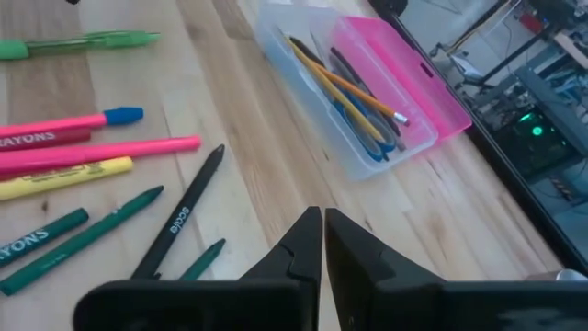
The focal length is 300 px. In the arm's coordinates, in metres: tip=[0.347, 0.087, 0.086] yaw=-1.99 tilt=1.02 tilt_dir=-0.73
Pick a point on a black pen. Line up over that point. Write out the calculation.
Black pen: pixel (179, 225)
Where the gripper would land: (233, 280)
Gap right in the picture ≈ -0.041 m
Gap up in the picture ≈ 0.026 m
Picture right, in the arm's axes = (cos(yaw), sin(yaw)) = (cos(-1.99), sin(-1.99)) = (-0.407, -0.913)
Picture up, in the arm's axes = (-sin(yaw), cos(yaw)) = (0.913, -0.407)
Move = gap right * picture right + gap up * picture up = -0.041 * (-0.407, -0.913) + 0.026 * (0.913, -0.407) = (0.040, 0.027) m
Target = tip + move = (0.347, 0.087) + (0.040, 0.027) = (0.387, 0.114) m
Length of the move = sqrt(0.040^2 + 0.027^2) = 0.048 m
Already lined up (within 0.02 m)? 0.048 >= 0.02, so no
